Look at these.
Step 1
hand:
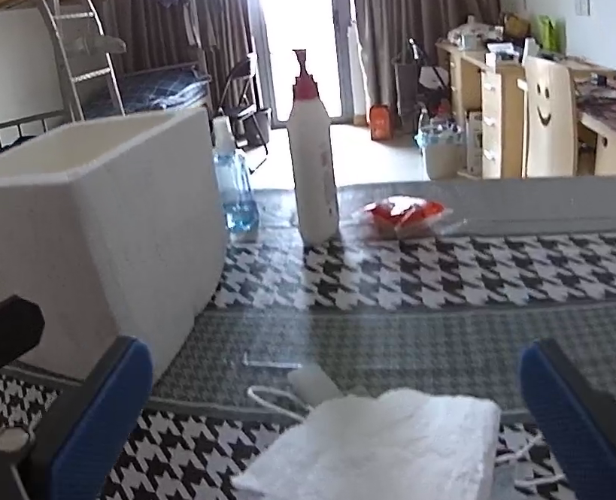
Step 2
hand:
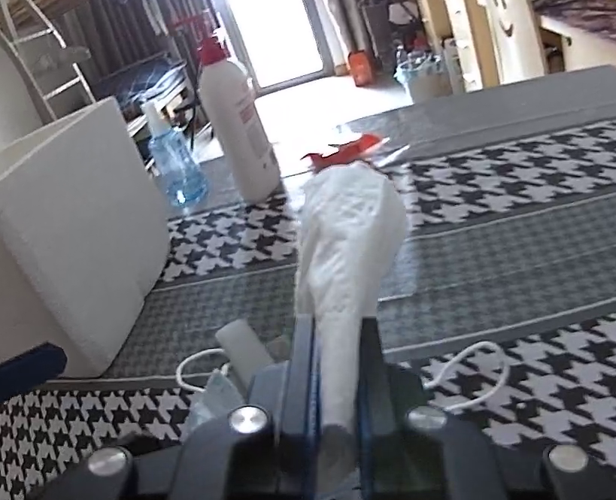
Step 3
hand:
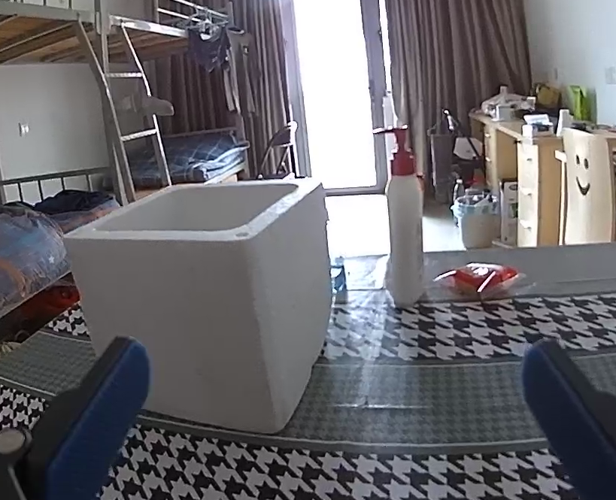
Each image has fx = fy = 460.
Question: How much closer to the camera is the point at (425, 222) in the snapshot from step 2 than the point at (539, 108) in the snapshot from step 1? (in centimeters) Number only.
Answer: 78.7

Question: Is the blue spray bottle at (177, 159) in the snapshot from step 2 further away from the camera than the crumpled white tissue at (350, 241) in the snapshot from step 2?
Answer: Yes.

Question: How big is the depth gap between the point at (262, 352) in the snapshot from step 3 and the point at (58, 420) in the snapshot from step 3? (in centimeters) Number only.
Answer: 22.8

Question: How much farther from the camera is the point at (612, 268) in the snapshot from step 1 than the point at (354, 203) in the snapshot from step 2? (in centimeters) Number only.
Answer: 21.3

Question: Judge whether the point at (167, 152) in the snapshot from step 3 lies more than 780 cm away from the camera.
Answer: No.

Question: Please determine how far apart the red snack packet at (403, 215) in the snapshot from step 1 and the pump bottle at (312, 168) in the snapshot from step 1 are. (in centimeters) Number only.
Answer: 10.5

